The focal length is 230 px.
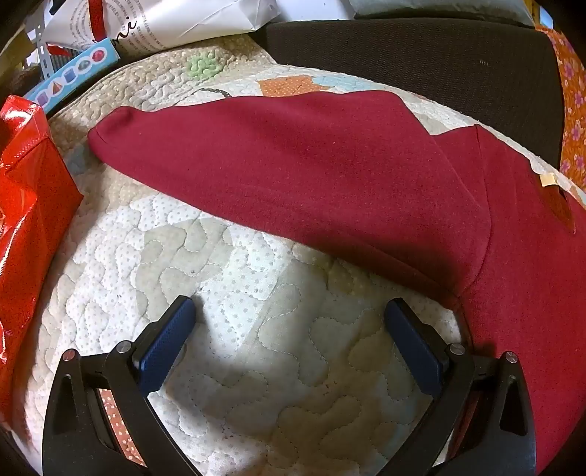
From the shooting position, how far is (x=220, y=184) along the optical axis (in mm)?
137

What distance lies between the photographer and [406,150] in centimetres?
12.0

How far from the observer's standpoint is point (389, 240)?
11.0cm

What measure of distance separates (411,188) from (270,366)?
117 mm

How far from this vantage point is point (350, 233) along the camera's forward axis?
4.52 inches

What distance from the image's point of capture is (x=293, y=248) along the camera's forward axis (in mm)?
123

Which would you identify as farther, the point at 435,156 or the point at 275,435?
the point at 435,156

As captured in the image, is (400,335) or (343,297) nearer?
(400,335)

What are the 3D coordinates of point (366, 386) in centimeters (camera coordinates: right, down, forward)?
(3.4, 6.9, 8.6)

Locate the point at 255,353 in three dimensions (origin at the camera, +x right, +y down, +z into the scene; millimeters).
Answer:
(-17, 52, 94)

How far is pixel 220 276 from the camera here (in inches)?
4.49

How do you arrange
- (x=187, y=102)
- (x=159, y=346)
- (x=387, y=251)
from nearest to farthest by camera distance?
(x=159, y=346), (x=387, y=251), (x=187, y=102)

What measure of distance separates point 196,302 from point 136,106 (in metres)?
0.303

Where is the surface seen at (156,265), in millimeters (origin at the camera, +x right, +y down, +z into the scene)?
(-79, 16, 116)

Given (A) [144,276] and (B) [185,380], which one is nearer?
(B) [185,380]

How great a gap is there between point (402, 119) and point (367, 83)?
20.0 cm

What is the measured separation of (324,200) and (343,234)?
0.022 meters

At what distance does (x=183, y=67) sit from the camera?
0.893 feet

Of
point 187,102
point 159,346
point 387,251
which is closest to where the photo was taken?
point 159,346

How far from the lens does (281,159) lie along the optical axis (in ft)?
0.447

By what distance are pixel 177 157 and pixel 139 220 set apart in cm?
5.7

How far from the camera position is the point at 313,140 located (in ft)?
0.439

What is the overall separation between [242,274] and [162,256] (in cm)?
5.2
